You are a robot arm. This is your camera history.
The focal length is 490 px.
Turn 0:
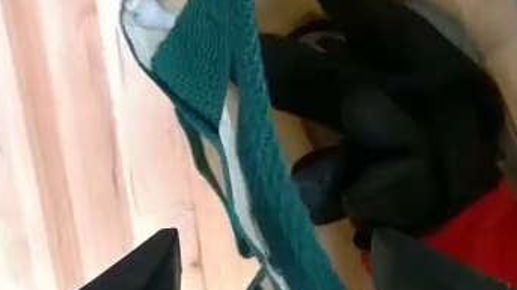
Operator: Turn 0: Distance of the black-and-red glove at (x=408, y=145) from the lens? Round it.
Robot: 18 cm.
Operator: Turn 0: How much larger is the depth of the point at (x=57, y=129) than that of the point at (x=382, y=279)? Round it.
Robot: 22 cm.
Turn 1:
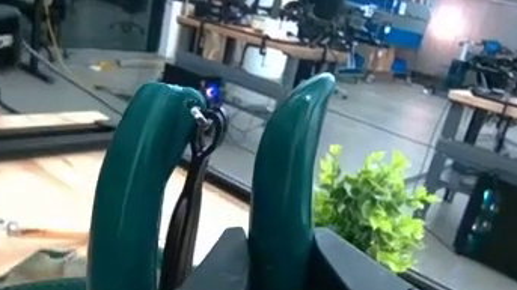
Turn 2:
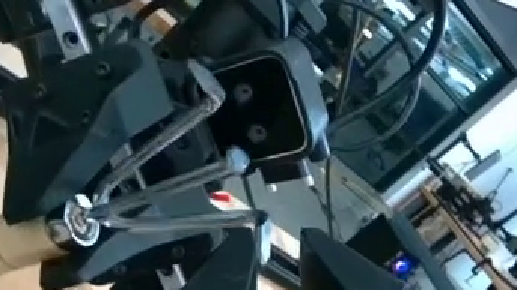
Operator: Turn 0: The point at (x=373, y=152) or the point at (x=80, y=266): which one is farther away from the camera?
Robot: The point at (x=80, y=266).
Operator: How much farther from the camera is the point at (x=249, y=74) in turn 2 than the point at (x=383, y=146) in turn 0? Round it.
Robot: 3 cm.
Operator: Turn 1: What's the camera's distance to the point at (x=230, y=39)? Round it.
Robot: 425 cm.
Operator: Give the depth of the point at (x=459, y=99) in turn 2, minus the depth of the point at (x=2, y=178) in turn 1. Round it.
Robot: 421 cm.
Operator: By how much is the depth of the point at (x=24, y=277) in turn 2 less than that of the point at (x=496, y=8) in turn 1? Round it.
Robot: 406 cm.
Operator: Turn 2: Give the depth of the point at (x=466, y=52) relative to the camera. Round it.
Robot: 472 cm.
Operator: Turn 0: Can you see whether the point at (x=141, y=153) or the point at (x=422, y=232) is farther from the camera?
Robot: The point at (x=141, y=153).
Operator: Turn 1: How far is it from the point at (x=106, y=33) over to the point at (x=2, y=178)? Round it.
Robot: 503 cm.
